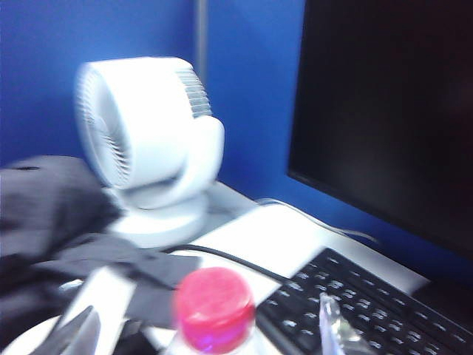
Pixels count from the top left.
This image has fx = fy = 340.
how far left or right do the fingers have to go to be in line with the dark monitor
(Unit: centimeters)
right: 14.4
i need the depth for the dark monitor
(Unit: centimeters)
33.2
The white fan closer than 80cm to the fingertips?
Yes.
